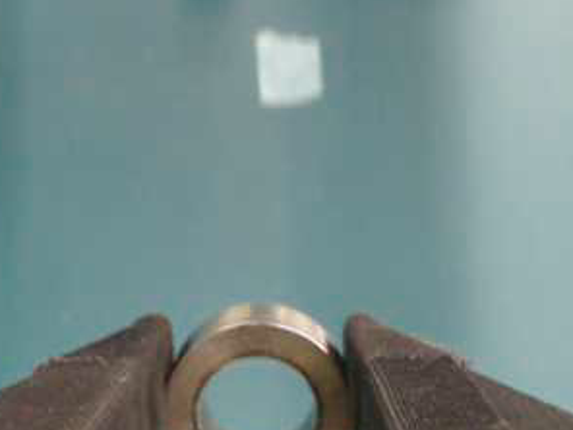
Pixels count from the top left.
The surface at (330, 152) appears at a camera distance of 23.2 cm.
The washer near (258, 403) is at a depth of 22.6 cm.
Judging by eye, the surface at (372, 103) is 23.2 cm from the camera.
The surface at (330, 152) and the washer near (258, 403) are 4.9 cm apart.
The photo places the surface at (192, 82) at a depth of 23.3 cm.
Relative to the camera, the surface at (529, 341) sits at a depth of 22.7 cm.
